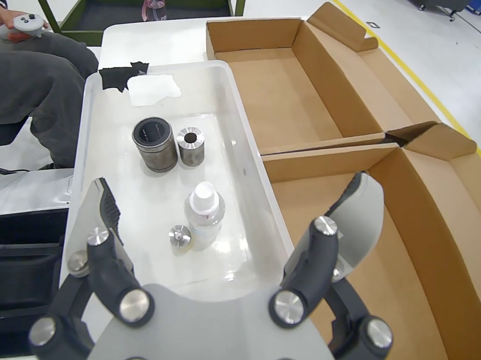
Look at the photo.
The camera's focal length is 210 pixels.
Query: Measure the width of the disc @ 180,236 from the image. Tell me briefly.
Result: The span of the disc @ 180,236 from edge to edge is 2.3 centimeters.
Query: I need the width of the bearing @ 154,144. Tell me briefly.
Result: From the image, the width of the bearing @ 154,144 is estimated at 4.9 centimeters.
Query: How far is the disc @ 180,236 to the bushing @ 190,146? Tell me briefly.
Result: Measured in 3D, the distance from the disc @ 180,236 to the bushing @ 190,146 is 11.9 centimeters.
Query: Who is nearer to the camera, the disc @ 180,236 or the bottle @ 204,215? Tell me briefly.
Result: Of the disc @ 180,236 and the bottle @ 204,215, nearest the camera position is the bottle.
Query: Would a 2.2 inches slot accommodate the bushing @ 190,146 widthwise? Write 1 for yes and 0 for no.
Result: 1
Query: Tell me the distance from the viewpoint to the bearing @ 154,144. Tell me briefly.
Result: The z-distance from the camera to the bearing @ 154,144 is 25.9 centimeters.
